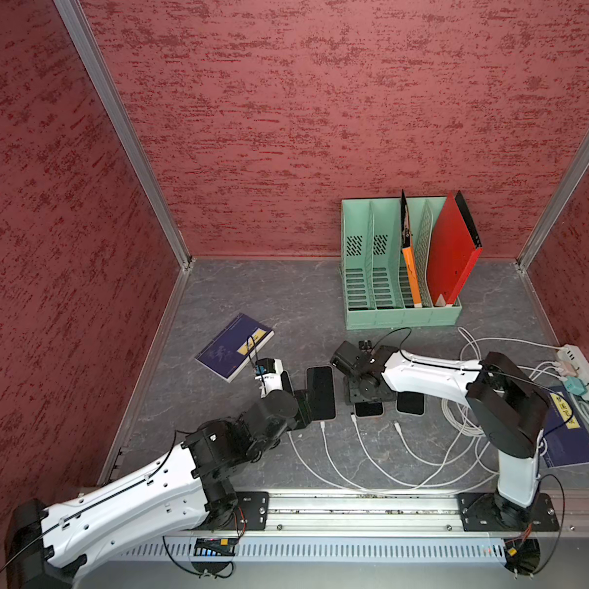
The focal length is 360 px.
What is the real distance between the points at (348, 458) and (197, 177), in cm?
86.2
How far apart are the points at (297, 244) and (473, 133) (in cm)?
63.4
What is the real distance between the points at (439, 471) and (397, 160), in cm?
78.8
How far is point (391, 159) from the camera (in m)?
0.978
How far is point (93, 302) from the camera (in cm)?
81.0
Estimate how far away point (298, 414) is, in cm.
67.1
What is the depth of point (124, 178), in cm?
93.1
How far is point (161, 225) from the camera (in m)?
1.121
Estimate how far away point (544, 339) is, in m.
1.047
